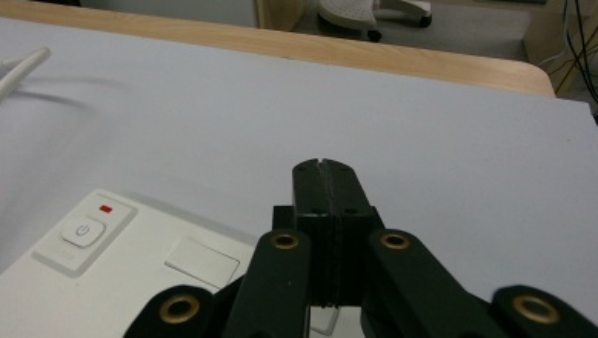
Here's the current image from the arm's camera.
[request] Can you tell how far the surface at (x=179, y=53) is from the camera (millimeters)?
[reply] 320 mm
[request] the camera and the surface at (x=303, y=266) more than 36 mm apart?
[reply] Yep
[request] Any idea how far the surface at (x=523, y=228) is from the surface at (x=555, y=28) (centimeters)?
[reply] 152.1 cm
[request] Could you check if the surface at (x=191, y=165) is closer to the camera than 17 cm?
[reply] Nope
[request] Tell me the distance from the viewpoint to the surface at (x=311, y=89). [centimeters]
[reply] 27.0 cm
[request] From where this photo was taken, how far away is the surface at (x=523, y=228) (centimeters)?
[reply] 17.6 cm
